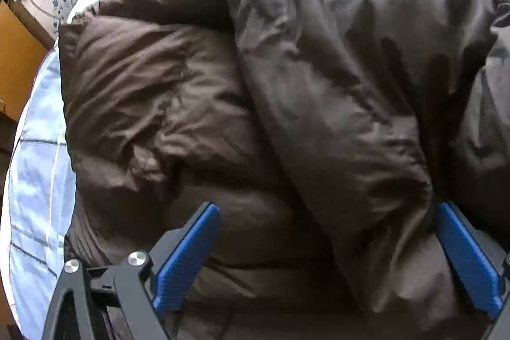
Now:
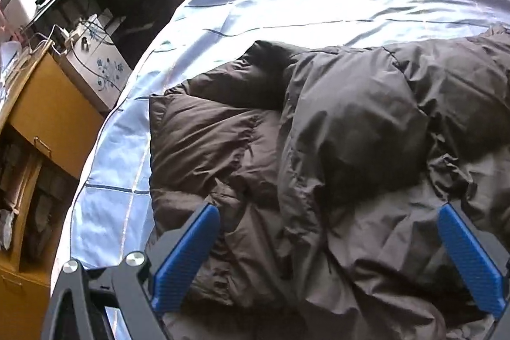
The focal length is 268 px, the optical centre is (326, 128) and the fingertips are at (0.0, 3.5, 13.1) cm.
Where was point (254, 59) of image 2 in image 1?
out of view
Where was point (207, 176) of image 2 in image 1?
[124, 140]
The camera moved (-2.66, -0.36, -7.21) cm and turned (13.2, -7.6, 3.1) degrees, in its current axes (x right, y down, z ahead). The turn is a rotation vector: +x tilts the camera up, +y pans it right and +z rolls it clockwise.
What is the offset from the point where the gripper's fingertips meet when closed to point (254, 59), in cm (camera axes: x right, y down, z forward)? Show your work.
Same point in image 1: out of view, so can't triangulate
Depth ≈ 27.7 cm
Right of the camera ≈ -7.8 cm
Down from the camera ≈ -7.4 cm
Offset = (right, down, depth) - fingertips = (-7.8, -7.4, 27.7) - (0.0, 3.5, 13.1) = (-7.8, -10.9, 14.6) cm
Between the fingers? no
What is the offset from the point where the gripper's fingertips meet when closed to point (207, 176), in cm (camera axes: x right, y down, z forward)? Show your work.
Same point in image 1: (124, 140)
Lens distortion: too large to triangulate
Depth ≈ 22.5 cm
Right of the camera ≈ -10.9 cm
Down from the camera ≈ 4.4 cm
Offset = (right, down, depth) - fingertips = (-10.9, 4.4, 22.5) - (0.0, 3.5, 13.1) = (-10.9, 0.9, 9.4) cm
Between the fingers? no
